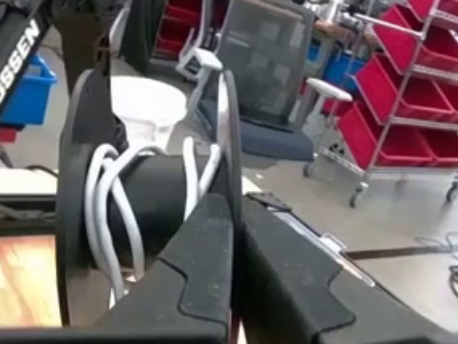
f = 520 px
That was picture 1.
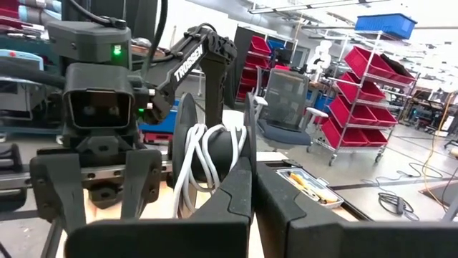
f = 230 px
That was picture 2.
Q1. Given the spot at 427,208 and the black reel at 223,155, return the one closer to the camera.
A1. black reel at 223,155

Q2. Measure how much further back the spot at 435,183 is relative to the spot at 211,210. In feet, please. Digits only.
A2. 10.6

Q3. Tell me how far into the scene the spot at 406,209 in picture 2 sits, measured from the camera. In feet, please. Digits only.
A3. 8.0

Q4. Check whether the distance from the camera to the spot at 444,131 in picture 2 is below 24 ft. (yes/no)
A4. yes

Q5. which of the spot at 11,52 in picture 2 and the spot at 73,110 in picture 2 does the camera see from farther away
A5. spot at 11,52 in picture 2

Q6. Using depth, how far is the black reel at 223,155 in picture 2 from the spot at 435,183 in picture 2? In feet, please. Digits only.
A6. 14.4

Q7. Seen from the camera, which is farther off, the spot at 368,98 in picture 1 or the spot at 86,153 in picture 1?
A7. spot at 368,98 in picture 1

